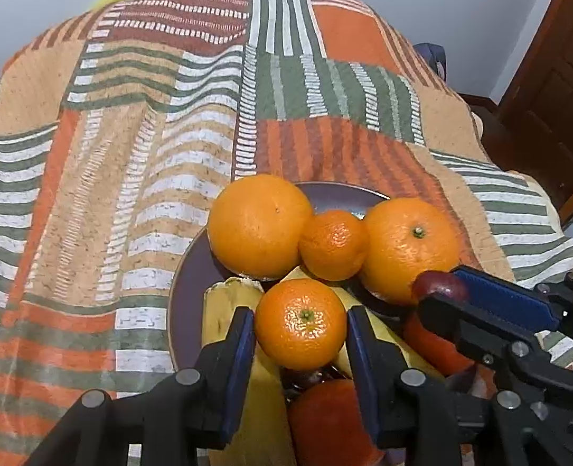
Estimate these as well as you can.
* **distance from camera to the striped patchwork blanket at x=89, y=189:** 217 mm.
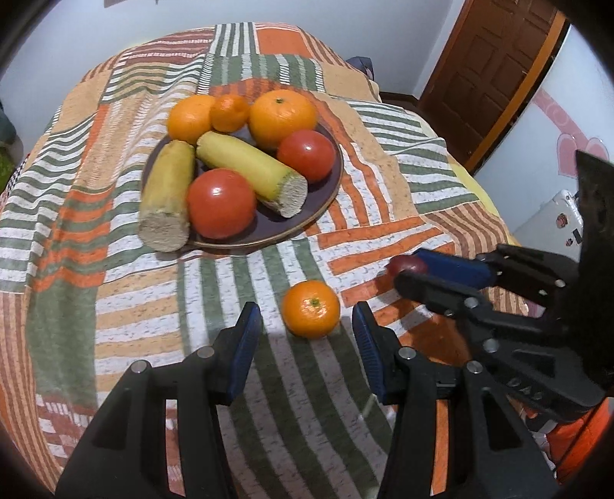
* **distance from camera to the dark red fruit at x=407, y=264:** 133 mm.
